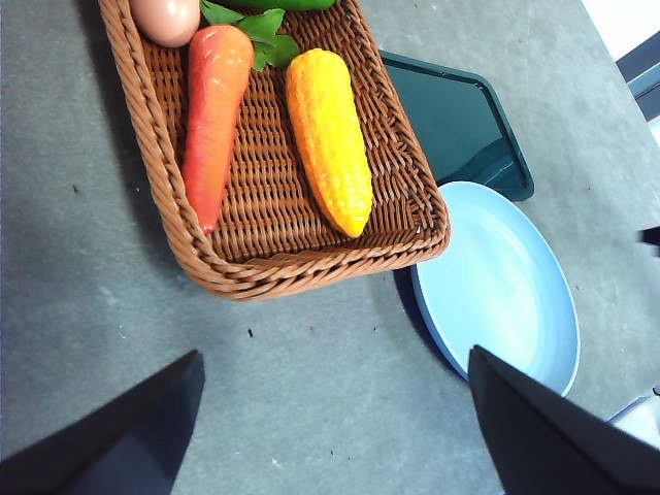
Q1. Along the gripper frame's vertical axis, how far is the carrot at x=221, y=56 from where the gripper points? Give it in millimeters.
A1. 80 mm up

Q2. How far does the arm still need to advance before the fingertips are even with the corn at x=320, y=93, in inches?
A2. around 9 in

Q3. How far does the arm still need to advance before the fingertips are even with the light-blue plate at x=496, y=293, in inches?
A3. around 11 in

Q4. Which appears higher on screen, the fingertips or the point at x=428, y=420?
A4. the fingertips

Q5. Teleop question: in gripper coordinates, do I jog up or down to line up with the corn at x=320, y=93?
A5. up

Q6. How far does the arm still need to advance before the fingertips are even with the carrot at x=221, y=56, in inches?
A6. around 8 in

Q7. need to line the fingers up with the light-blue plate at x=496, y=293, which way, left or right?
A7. right

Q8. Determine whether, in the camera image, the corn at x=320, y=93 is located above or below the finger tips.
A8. above

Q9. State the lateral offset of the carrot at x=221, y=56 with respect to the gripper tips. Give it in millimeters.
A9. 73 mm to the left

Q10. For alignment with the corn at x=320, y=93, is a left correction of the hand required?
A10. yes

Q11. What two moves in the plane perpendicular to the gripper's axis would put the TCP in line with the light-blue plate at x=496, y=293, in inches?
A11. 6 in to the right, 5 in down

